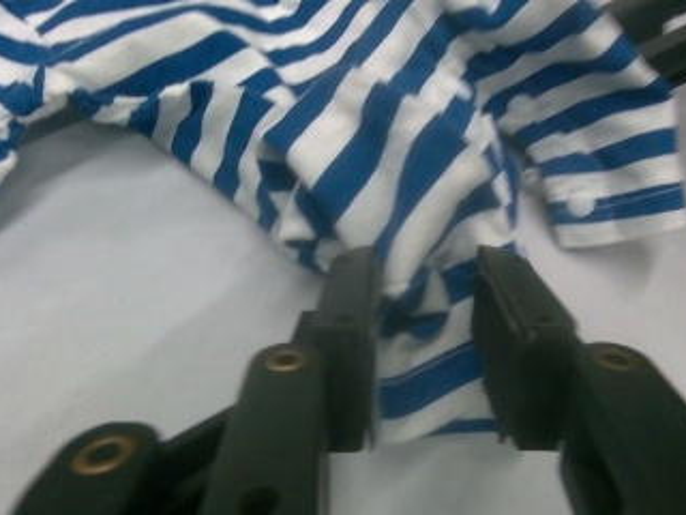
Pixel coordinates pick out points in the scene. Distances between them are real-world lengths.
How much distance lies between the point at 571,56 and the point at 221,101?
4.59 inches

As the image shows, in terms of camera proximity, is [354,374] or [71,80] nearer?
[354,374]

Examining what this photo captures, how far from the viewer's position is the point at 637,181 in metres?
0.154

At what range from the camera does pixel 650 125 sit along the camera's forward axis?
14.8 cm

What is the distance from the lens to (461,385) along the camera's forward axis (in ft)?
0.316

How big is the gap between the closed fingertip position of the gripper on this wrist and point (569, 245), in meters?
0.080

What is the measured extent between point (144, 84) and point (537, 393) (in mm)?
141

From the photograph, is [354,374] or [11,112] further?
[11,112]

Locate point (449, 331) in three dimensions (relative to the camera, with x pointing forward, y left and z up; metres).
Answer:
(0.098, -0.023, -0.016)

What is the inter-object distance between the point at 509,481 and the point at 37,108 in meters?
0.159

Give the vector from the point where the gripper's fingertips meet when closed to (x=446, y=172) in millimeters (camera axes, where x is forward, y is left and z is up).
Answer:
(-13, -4, 26)

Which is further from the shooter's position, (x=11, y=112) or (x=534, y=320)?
(x=11, y=112)

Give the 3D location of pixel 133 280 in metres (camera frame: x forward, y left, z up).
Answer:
(0.128, 0.055, -0.006)

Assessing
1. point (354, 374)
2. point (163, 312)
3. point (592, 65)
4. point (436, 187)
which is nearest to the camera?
point (354, 374)

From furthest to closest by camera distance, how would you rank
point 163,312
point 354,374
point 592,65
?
point 592,65 > point 163,312 > point 354,374

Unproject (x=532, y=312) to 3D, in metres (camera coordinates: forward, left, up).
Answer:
(0.074, -0.031, -0.009)

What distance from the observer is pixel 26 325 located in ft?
0.385

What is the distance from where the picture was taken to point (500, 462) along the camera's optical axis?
0.115 m

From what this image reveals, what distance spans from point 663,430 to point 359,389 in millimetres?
40

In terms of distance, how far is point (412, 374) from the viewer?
0.098 meters

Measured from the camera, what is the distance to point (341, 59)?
7.32 inches

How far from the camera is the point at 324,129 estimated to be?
106 mm

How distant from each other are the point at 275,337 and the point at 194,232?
4.1 cm

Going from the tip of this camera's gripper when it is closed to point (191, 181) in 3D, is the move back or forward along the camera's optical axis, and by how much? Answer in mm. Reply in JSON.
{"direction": "forward", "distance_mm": 35}

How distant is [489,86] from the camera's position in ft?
0.568

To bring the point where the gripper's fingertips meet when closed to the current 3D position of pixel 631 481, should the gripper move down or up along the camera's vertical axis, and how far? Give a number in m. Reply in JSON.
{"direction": "down", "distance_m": 0.017}

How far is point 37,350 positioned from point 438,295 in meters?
0.094
